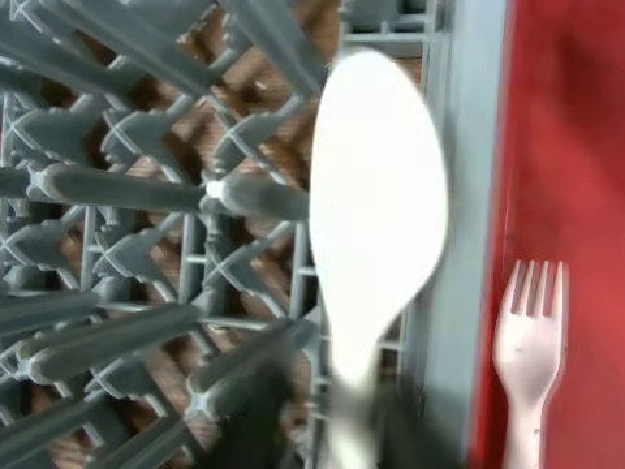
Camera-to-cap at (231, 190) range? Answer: I can't spot any cap.
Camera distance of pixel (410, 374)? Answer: About 3.3 inches
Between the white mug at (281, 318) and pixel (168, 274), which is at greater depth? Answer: I don't see any white mug in this image.
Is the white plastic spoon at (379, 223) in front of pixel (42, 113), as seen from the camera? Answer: Yes
